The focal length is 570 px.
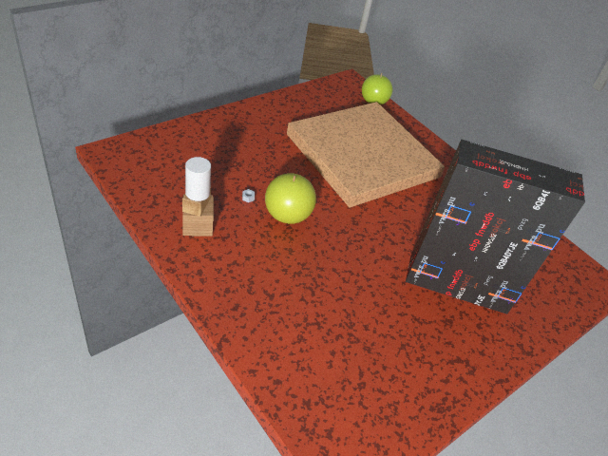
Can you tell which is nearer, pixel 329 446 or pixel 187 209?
pixel 329 446

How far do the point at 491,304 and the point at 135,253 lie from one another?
3.327 ft

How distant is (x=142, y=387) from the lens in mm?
1696

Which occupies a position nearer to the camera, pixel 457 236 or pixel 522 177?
pixel 522 177

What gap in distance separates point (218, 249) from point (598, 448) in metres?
1.538

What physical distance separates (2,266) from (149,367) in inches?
25.28

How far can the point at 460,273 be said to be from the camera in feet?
2.722

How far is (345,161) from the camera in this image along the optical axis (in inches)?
39.94

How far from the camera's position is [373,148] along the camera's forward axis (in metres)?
1.052

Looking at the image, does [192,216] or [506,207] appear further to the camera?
[192,216]

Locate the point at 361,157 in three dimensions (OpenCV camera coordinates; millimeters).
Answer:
(104, -128, 1029)

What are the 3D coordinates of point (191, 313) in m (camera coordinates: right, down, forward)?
(-0.154, 0.118, 0.782)

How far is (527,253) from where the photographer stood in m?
0.770

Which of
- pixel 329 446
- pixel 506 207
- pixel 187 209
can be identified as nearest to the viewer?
pixel 329 446

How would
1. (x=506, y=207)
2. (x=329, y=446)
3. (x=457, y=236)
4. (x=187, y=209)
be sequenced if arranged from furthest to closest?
(x=187, y=209) > (x=457, y=236) > (x=506, y=207) > (x=329, y=446)

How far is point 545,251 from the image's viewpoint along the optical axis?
0.759 m

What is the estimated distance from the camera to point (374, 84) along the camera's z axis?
3.806 ft

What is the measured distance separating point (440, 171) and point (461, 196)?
0.322 meters

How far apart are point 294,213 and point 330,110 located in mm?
365

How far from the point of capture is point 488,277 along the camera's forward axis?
82.0cm

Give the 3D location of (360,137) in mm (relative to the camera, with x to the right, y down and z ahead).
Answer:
(106, -170, 1070)

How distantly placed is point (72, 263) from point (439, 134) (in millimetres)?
1964

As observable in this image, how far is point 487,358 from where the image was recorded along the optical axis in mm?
800
